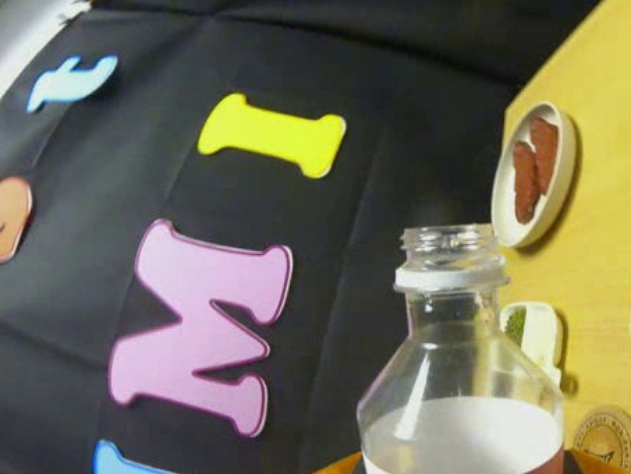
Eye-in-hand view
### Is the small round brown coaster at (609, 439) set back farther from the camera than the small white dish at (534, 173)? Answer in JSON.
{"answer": false}

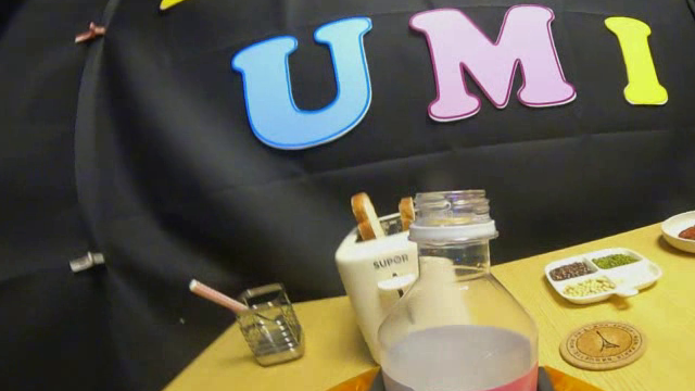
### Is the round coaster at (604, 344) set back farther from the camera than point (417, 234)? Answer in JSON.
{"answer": true}

